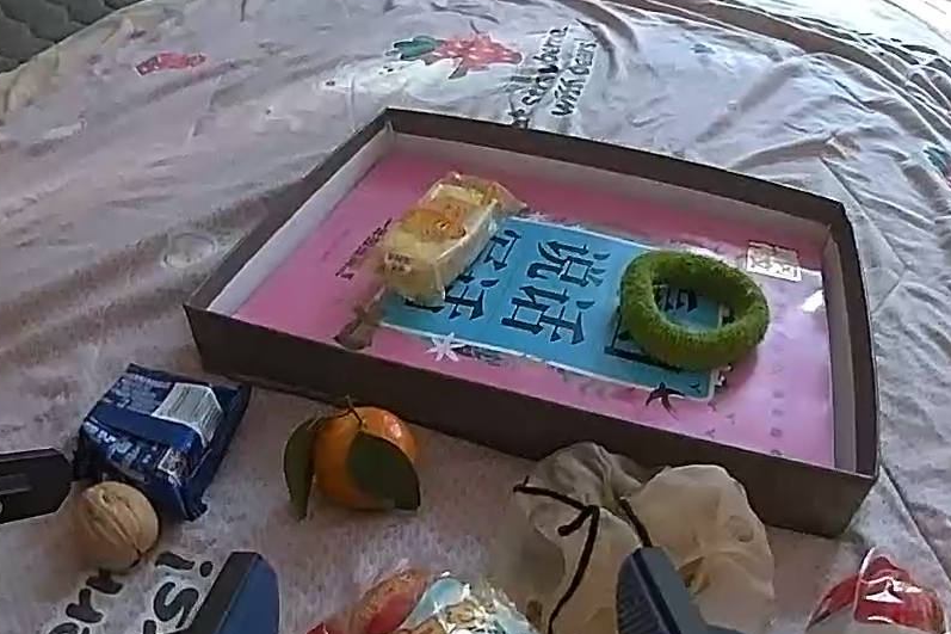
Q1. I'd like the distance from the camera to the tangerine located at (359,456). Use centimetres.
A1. 25.3 cm.

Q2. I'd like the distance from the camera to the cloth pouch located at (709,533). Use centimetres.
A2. 20.1 cm.

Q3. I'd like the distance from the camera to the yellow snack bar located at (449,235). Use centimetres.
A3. 35.5 cm.

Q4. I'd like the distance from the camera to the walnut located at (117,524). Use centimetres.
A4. 23.5 cm.

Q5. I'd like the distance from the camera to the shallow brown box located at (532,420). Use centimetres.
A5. 27.5 cm.

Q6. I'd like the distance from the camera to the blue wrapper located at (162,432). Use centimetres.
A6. 26.5 cm.

